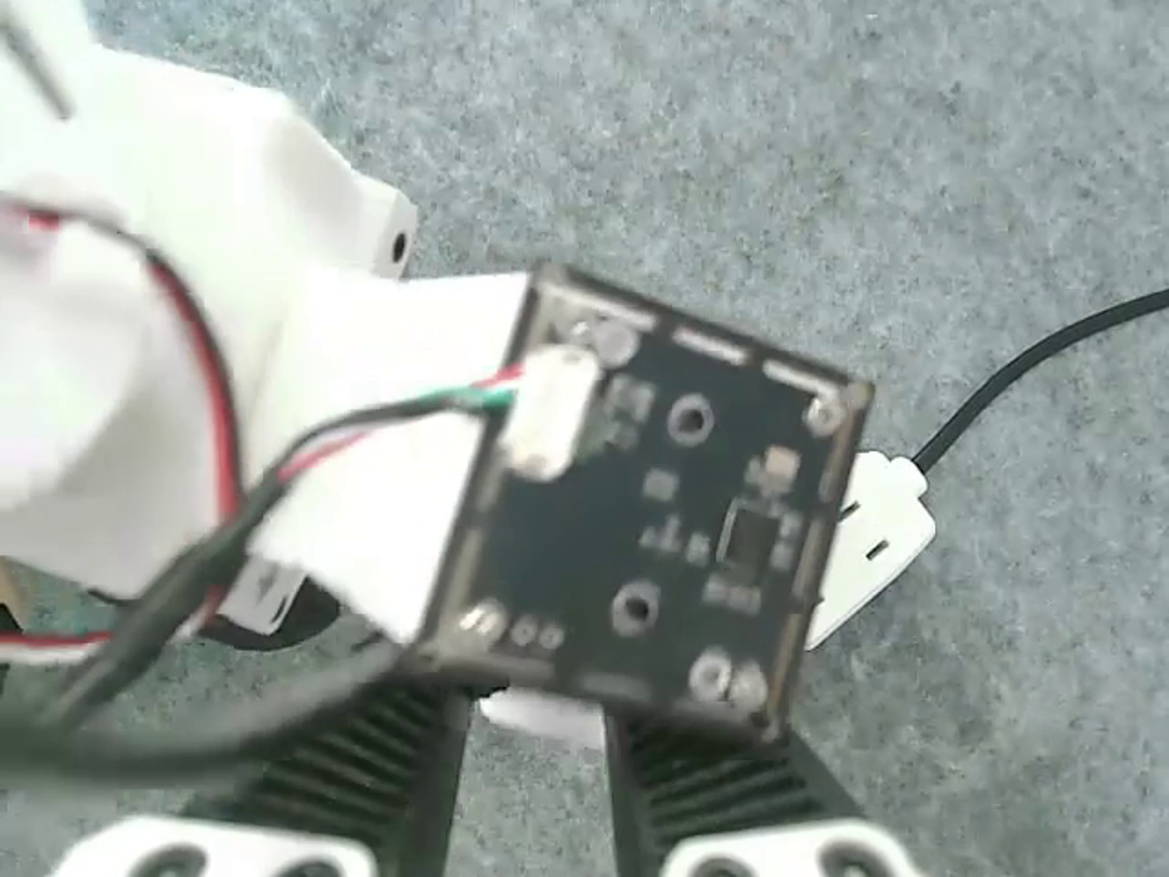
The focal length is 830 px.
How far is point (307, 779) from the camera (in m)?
0.084
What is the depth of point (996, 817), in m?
0.224
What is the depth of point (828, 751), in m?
0.222
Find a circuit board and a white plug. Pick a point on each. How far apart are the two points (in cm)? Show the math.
Circuit board: at (640, 547), depth: about 9.0 cm
White plug: at (886, 528), depth: about 20.9 cm
Difference across the image: about 7.2 cm
Depth difference = 20.9 - 9.0 = 11.9 cm
Total distance = sqrt(difference across the image^2 + depth difference^2) = sqrt(7.2^2 + 11.9^2) = 13.9 cm
